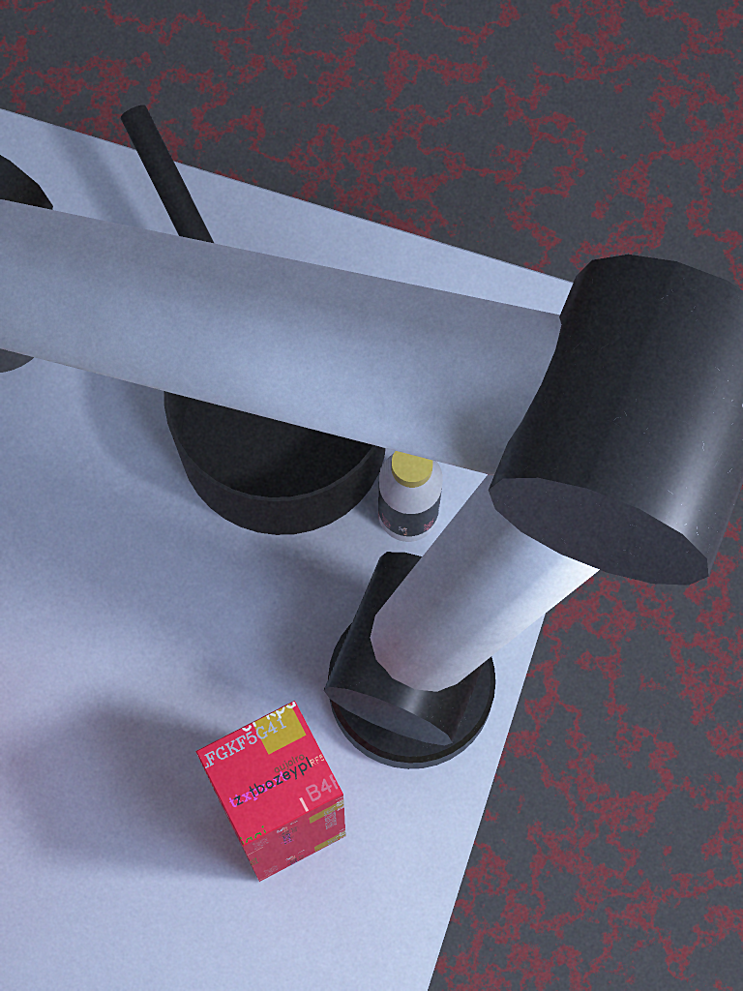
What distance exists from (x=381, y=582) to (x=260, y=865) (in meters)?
0.216

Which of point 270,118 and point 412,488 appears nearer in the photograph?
point 412,488

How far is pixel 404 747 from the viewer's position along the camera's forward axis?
1.394 m

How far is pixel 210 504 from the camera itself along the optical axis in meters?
1.472

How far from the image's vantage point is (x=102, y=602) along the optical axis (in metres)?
1.462

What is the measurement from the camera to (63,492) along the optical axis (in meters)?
1.489

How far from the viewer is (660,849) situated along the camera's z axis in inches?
83.90

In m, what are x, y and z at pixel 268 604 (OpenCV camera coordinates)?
(-0.079, 0.084, 1.462)

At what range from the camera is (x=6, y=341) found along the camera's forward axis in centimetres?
93.2

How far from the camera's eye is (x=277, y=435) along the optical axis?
150.0cm

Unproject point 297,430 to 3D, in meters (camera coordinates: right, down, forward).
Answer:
(-0.059, -0.052, 1.502)

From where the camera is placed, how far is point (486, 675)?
1411 millimetres

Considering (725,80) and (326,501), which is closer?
(326,501)

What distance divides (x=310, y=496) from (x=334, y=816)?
24.1 centimetres

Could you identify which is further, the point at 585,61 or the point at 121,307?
the point at 585,61

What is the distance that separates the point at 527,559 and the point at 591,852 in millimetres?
1296

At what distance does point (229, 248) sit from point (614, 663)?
4.563ft
